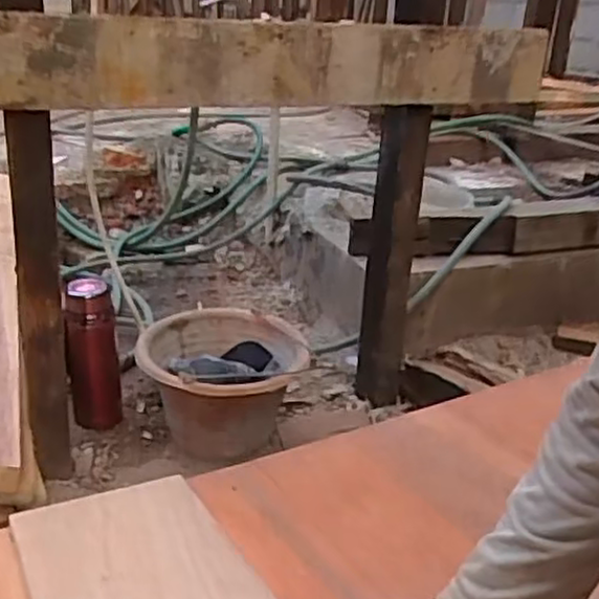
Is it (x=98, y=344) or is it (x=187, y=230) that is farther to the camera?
(x=187, y=230)

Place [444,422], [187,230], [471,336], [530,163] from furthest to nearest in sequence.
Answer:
1. [530,163]
2. [187,230]
3. [471,336]
4. [444,422]

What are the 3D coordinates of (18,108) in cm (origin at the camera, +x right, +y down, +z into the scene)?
(-30.8, -20.8, 82.0)

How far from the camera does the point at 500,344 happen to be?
1.428m

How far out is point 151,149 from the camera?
6.685ft

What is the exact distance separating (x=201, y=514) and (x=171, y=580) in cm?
9.9

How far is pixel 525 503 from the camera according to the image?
0.482m

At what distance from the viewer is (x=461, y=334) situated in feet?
4.672

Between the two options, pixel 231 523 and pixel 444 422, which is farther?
pixel 444 422

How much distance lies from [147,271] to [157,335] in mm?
585

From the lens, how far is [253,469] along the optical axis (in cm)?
89.2

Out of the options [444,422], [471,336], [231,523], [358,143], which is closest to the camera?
[231,523]

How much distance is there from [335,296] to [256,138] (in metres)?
0.817

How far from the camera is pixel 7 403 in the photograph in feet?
2.924

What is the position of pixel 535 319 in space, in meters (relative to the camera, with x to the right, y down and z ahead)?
(0.453, 0.042, 1.472)

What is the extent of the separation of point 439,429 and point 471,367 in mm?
280

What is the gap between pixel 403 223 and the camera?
109.8cm

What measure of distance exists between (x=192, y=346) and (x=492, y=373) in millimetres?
474

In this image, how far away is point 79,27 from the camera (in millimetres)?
817

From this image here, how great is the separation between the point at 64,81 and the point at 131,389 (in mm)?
565

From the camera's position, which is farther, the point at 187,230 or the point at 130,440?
the point at 187,230

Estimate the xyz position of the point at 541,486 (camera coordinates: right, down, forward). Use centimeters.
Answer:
(15.3, 11.9, 47.4)

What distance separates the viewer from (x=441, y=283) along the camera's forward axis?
135.4cm
